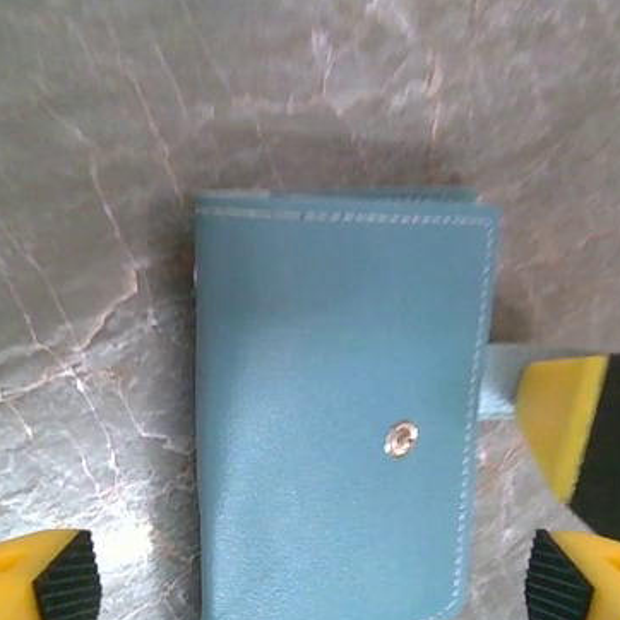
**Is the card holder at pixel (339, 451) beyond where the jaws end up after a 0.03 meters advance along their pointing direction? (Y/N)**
Y

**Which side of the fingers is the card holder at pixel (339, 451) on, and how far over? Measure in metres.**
0.006 meters to the right

